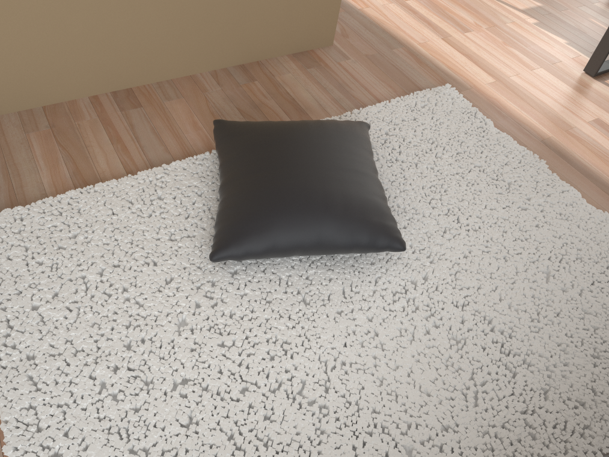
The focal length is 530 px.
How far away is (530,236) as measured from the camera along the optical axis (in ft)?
6.03

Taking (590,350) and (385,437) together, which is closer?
(385,437)

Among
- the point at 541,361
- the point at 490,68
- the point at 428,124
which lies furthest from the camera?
the point at 490,68

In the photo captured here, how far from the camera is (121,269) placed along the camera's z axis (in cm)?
153

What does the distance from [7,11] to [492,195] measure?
178 centimetres

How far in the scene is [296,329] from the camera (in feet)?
4.89

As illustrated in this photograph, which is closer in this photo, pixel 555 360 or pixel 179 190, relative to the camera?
pixel 555 360

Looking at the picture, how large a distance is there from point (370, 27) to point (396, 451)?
2.12 meters

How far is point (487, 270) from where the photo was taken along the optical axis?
1716 mm

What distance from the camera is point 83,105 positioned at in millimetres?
2011

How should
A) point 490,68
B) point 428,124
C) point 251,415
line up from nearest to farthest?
point 251,415
point 428,124
point 490,68

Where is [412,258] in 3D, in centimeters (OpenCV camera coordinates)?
(34, 9, 170)

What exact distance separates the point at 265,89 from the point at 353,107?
39cm

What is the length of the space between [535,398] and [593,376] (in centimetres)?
21

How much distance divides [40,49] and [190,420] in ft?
4.46

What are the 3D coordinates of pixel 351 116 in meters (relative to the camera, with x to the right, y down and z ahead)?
(0.19, -0.46, 2.13)

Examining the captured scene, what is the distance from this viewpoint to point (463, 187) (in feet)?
6.40

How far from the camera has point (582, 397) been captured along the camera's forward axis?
1.48 meters

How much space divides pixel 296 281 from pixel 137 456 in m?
0.60

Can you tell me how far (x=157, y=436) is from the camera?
4.17 feet

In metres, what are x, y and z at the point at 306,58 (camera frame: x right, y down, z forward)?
(0.01, -0.81, 2.44)

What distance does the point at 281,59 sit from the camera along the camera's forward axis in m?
2.40
